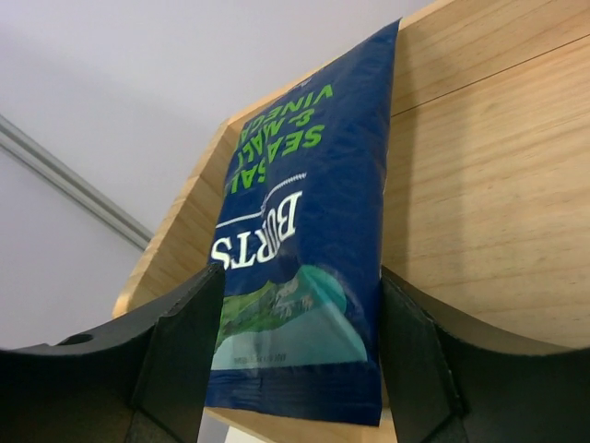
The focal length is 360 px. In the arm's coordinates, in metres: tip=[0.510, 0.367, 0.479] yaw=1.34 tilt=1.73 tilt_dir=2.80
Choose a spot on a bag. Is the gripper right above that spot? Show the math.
Bag: at (304, 231)
Where the gripper would land: (294, 272)
Gap right in the image ≈ 0.019 m
Gap up in the image ≈ -0.006 m, after correcting for the viewing angle (in raw pixels, the point is above the landing spot)
Image right, in the arm's axes = (cos(yaw), sin(yaw)) = (cos(1.34), sin(1.34)) = (0.229, 0.973)
Image up, in the arm's axes = (-sin(yaw), cos(yaw)) = (-0.973, 0.229)
Move = gap right * image right + gap up * image up = 0.019 * (0.229, 0.973) + (-0.006) * (-0.973, 0.229) = (0.010, 0.017) m
Goal = tip + move = (0.510, 0.367) + (0.010, 0.017) = (0.520, 0.384) m
Length of the move = sqrt(0.010^2 + 0.017^2) = 0.01972 m
Lined up (within 0.02 m)? 0.01972 < 0.02, so yes
